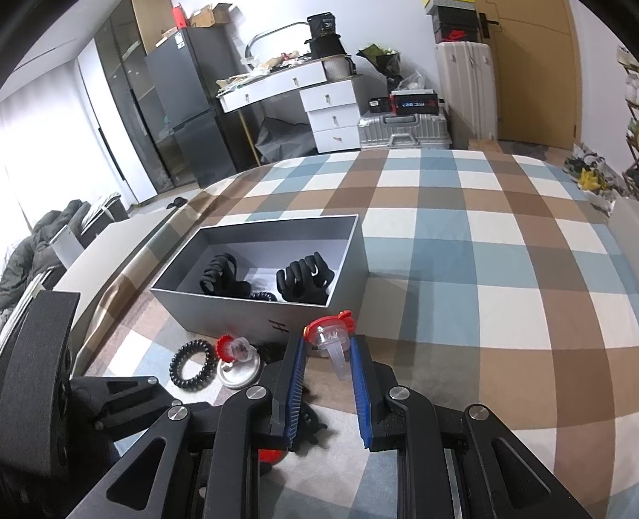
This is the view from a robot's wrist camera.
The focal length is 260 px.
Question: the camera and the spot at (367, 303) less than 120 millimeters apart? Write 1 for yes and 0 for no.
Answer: 0

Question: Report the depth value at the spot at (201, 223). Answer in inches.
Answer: about 17.7 inches

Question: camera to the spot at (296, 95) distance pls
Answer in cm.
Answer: about 181.8 centimeters

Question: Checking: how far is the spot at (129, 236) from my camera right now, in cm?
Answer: about 42.4 centimeters

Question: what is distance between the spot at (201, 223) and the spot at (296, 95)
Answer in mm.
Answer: about 1856 millimeters

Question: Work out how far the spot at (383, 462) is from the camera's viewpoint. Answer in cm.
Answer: about 12.0 centimeters

